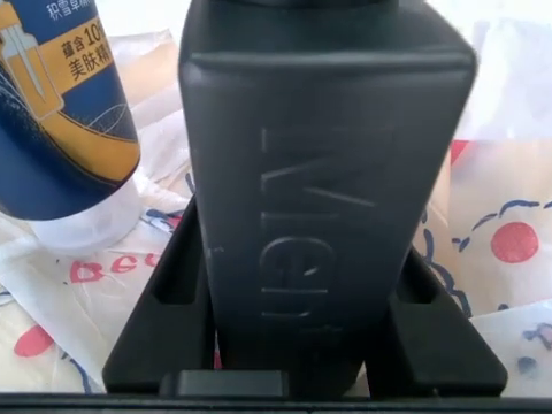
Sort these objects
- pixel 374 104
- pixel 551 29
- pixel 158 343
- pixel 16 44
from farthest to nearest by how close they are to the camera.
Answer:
pixel 551 29
pixel 16 44
pixel 158 343
pixel 374 104

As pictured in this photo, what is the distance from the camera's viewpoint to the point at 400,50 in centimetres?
4.7

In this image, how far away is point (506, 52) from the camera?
229 mm

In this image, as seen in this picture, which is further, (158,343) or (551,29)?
(551,29)

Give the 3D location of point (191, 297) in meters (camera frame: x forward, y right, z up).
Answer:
(0.083, -0.019, -0.020)

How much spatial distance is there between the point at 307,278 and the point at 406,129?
1.25 inches

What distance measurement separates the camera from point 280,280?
6.9 centimetres

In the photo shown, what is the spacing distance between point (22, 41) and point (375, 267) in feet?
0.371

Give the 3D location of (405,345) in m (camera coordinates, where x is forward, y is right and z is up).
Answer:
(0.073, 0.025, -0.026)

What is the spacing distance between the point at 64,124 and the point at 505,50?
245 millimetres

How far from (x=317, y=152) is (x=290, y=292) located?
1.22 inches

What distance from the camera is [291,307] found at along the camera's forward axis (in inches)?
2.95

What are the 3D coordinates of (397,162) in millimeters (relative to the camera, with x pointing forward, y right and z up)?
(54, 17, 6)

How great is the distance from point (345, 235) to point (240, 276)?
0.021m

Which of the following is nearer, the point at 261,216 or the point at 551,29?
the point at 261,216

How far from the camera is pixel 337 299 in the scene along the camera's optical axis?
0.073 meters

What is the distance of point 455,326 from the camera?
0.254ft

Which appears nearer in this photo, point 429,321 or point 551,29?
point 429,321

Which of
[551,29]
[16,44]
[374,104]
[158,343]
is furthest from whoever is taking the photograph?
[551,29]

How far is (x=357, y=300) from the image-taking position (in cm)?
7.4

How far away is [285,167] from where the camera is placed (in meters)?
0.053

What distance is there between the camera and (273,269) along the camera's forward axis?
0.219ft
